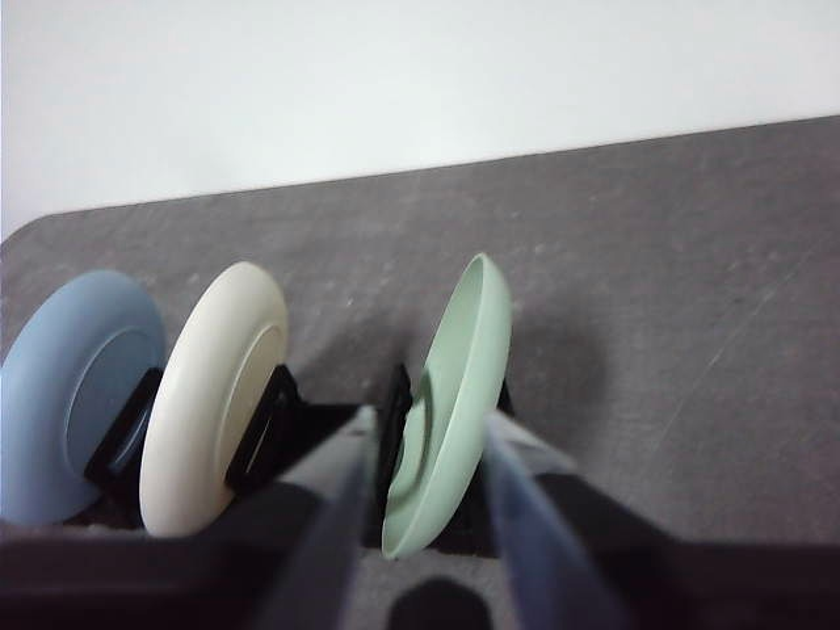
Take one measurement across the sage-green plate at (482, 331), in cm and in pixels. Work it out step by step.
Real size ≈ 16.5 cm
Edges: (409, 554), (494, 264)
Apparent size = sqrt((494 - 409)^2 + (554 - 264)^2) = 302 px
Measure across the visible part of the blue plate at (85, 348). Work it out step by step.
Real size ≈ 19.0 cm
Edges: (7, 519), (126, 276)
Apparent size = sqrt((126 - 7)^2 + (519 - 276)^2) = 271 px
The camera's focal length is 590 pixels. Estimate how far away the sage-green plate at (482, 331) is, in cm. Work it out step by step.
Distance = focal length * real size / apparent size = 590 * 16.5 / 302 = 32.2 cm
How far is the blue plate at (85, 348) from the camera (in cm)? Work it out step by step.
Distance = focal length * real size / apparent size = 590 * 19.0 / 271 = 41.4 cm
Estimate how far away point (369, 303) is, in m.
0.623
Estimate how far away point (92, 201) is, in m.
0.944
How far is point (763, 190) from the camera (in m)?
0.595
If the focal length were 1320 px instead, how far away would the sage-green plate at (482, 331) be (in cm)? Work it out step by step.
Distance = focal length * real size / apparent size = 1320 * 16.5 / 302 = 72.1 cm
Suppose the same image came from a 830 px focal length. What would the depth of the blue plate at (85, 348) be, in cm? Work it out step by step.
Distance = focal length * real size / apparent size = 830 * 19.0 / 271 = 58.2 cm
